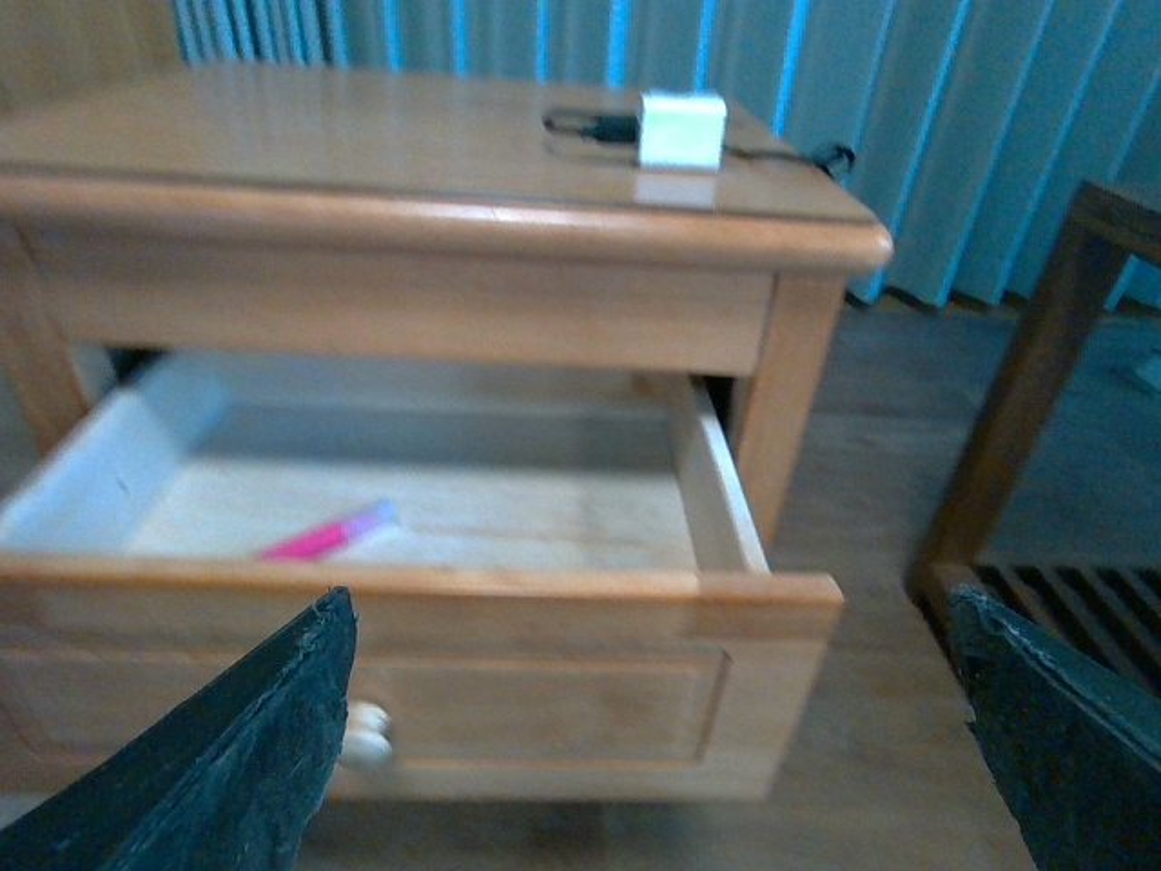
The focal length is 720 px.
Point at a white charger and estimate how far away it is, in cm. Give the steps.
Pixel: (682, 126)
Opposite edges: (640, 129), (724, 132)
Size in the image = √((724 - 640)² + (132 - 129)²) = 84 px
Physical size ≈ 4.8 cm
Distance from the camera = focal length · physical size / size in the image = 720 · 4.8 / 84 = 41.1 cm
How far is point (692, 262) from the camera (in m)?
0.353
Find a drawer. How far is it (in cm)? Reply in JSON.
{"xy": [583, 630], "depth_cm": 27.2}
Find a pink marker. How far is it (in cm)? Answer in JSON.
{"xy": [316, 543], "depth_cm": 41.4}
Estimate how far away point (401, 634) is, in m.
0.270
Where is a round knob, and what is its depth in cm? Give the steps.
Pixel: (369, 724)
Opposite edges: (366, 703), (366, 766)
Size in the image = 766 - 703 = 63 px
Physical size ≈ 2.4 cm
Distance from the camera = focal length · physical size / size in the image = 720 · 2.4 / 63 = 27.4 cm
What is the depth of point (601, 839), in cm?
58.2
